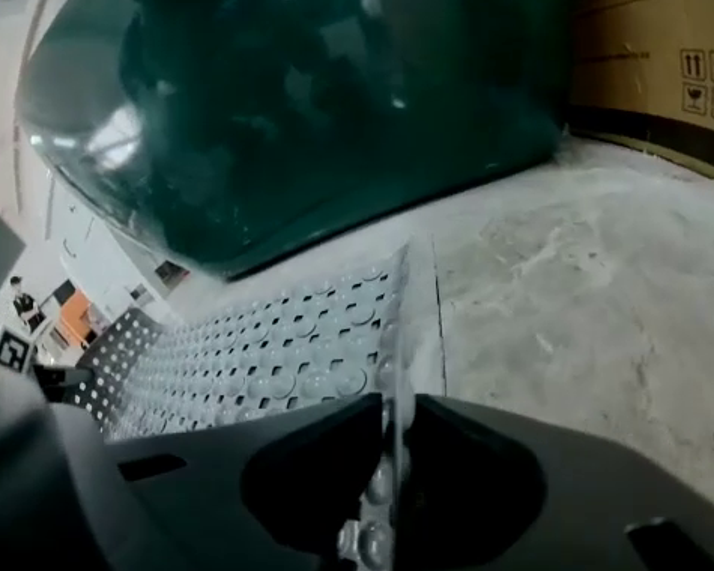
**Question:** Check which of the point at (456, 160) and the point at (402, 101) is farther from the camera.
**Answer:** The farther one is the point at (456, 160).

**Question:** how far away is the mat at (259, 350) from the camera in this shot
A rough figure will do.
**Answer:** Estimated at 20 centimetres.

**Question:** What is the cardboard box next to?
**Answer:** The big shiny green object

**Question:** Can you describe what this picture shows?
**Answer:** A gripper holds the edge of a clear, bumpy plastic sheet with holes in it, with a large shiny dark green object and a cardboard box on a pale surface beyond.

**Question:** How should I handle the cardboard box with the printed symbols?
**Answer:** Keep it upright with the arrows pointing up and move it gently, since it is marked fragile.

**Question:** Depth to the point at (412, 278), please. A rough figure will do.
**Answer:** Around 19 centimetres.

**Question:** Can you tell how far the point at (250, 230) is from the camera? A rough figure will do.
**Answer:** 32 centimetres, roughly.

